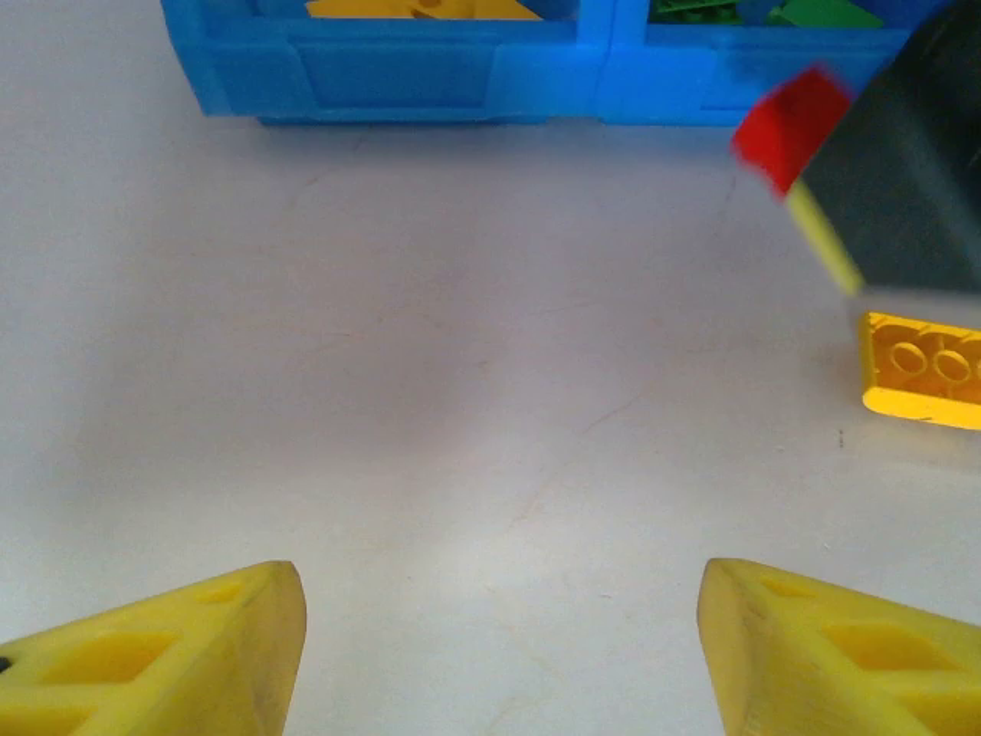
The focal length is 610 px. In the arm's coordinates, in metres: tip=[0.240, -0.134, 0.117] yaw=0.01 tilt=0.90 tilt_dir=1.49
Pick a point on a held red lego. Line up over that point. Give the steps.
Held red lego: pixel (788, 126)
Spot straight below the gripper: (466, 623)
Error right in the picture ≈ 0.096 m
Error up in the picture ≈ 0.140 m
Picture right, in the arm's axes = (cos(yaw), sin(yaw)) = (cos(0.01), sin(0.01)) = (1.000, 0.010)
Picture up, in the arm's axes = (-sin(yaw), cos(yaw)) = (-0.010, 1.000)
Move = error right × picture right + error up × picture up = 0.096 × (1.000, 0.010) + 0.140 × (-0.010, 1.000) = (0.095, 0.141) m
New position = tip + move = (0.240, -0.134) + (0.095, 0.141) = (0.335, 0.007) m
Distance to move = √(0.095² + 0.141²) = 0.170 m
Lined up before moving (within 0.02 m)? 0.170 ≥ 0.02, so no
